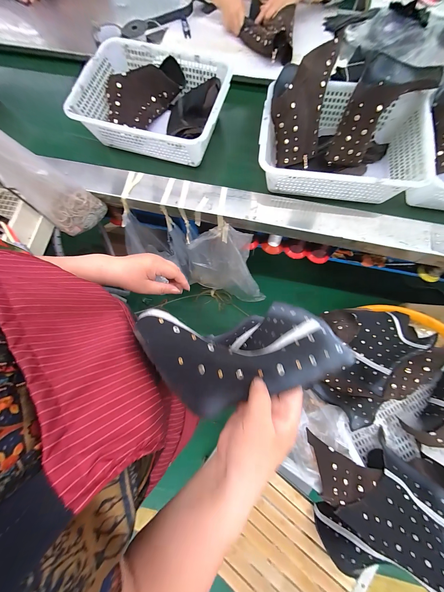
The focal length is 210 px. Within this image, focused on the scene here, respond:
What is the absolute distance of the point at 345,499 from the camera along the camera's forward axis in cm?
47.6

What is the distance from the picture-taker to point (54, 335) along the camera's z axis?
204 millimetres

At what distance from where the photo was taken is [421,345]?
53.3cm

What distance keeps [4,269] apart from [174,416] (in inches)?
12.39

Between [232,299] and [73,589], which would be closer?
[73,589]

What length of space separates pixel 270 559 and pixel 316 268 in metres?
1.10

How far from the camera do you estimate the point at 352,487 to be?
1.592 feet

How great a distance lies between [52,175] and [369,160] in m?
0.82

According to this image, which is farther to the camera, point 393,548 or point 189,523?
point 393,548

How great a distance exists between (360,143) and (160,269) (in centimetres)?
59.3

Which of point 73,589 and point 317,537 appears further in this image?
point 317,537

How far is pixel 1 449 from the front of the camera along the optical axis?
0.446ft

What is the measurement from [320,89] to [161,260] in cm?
58.0

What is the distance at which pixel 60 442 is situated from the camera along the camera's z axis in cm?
15.3

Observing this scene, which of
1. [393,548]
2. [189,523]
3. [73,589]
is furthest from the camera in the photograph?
[393,548]

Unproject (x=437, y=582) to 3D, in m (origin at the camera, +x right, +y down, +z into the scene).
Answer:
(0.404, 0.537, 0.396)

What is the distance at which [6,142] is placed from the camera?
421 millimetres

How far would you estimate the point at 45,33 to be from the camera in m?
0.85

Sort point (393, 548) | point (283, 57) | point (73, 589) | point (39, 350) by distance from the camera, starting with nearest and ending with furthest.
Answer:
point (73, 589)
point (39, 350)
point (393, 548)
point (283, 57)

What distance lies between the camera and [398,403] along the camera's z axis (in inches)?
24.53

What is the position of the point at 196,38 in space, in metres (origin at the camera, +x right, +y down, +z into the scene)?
(-0.085, -0.866, 0.711)

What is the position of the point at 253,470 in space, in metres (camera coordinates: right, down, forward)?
(0.028, 0.157, 0.190)

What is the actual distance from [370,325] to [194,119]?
78.7 centimetres
